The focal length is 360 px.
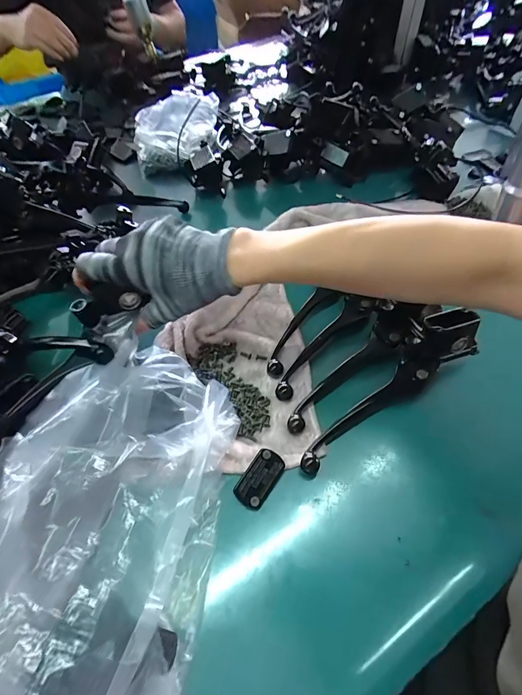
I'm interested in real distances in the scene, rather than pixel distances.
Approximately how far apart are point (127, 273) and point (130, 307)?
4.4cm

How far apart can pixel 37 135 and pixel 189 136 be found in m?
0.276

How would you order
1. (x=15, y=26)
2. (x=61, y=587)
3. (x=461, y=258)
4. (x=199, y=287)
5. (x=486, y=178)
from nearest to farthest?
(x=61, y=587) < (x=461, y=258) < (x=199, y=287) < (x=486, y=178) < (x=15, y=26)

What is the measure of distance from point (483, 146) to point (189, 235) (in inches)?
28.74

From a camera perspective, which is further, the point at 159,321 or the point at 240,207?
the point at 240,207

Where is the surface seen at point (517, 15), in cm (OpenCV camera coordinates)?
(69.9, -90.5, 98.5)

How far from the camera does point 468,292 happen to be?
0.272 m

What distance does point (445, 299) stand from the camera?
0.287 meters

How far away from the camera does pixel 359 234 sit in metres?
0.273

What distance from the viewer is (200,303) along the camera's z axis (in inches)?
12.24

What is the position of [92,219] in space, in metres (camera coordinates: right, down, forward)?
(-0.270, -0.205, 0.577)

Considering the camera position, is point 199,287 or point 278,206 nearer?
point 199,287

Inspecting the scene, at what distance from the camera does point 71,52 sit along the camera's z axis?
76.8 cm

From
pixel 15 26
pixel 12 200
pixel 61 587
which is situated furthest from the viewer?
pixel 15 26

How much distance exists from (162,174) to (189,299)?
0.455 meters

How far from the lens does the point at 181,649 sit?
26.6 centimetres

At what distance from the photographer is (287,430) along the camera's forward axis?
0.359 m

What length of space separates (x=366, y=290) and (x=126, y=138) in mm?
680

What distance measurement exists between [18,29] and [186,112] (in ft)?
1.428

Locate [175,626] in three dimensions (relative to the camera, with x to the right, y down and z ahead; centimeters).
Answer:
(-6.5, 21.2, 27.5)

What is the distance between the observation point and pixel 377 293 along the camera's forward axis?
300 millimetres

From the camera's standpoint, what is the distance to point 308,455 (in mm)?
335

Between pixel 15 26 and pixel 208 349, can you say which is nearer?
pixel 208 349
